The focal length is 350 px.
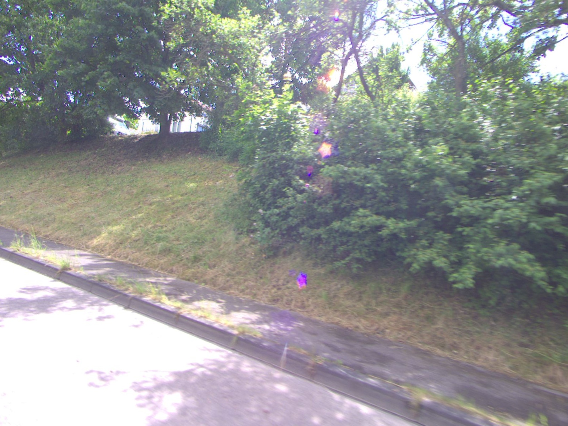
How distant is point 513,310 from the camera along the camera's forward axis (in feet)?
14.7

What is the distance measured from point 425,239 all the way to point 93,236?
797 centimetres

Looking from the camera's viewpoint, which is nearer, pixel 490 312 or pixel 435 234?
pixel 490 312

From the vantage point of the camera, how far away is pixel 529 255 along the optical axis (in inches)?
168

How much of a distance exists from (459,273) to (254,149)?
4846mm

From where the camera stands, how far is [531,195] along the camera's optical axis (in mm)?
4061

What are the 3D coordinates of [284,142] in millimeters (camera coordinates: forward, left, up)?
(7199, -20, 1389)

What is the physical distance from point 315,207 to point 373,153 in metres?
1.38

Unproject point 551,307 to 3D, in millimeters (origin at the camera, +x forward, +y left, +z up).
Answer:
(4395, -3502, -1191)

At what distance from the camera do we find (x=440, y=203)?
5.06m

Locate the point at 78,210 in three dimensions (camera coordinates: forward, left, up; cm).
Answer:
(1115, 634, 6)

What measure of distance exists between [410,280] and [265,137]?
4281mm

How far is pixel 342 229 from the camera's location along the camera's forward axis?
550cm

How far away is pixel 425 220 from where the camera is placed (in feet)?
18.2

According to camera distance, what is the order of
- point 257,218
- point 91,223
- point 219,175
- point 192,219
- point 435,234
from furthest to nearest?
1. point 219,175
2. point 91,223
3. point 192,219
4. point 257,218
5. point 435,234

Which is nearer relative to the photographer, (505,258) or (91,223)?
(505,258)

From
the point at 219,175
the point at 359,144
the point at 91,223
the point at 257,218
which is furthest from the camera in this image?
the point at 219,175

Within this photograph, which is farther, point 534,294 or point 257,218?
point 257,218

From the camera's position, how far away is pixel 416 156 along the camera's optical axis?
15.3 ft

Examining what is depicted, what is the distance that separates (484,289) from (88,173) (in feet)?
55.2

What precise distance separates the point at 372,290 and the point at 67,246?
301 inches

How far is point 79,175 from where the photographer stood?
16.0 m

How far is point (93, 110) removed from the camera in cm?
1612
